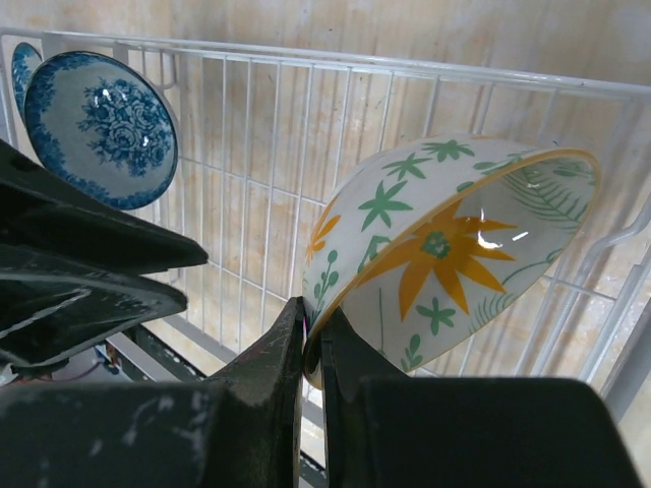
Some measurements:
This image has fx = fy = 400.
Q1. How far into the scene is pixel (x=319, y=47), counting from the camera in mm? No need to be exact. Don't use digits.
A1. two hundred eighty millimetres

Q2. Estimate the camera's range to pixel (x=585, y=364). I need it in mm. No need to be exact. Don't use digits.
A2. two hundred thirty-four millimetres

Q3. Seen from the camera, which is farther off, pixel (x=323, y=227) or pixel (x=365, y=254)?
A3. pixel (x=323, y=227)

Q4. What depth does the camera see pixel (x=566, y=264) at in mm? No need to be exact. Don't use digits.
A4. two hundred twenty-six millimetres

